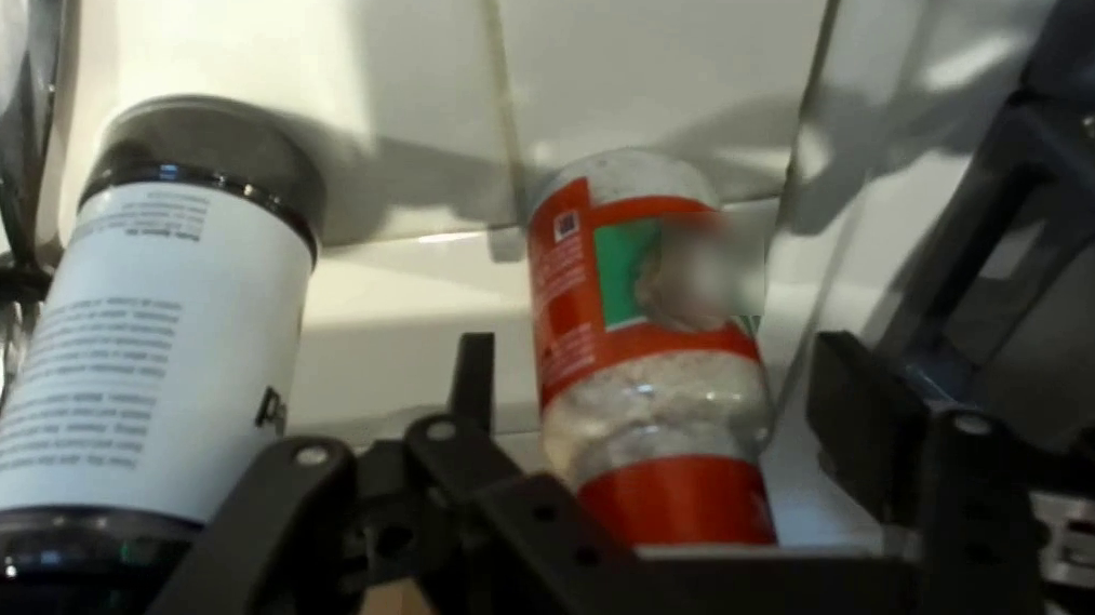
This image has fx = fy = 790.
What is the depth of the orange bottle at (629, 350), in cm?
15.1
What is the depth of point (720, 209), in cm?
17.0
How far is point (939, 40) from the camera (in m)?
0.156
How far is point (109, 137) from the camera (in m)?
0.149
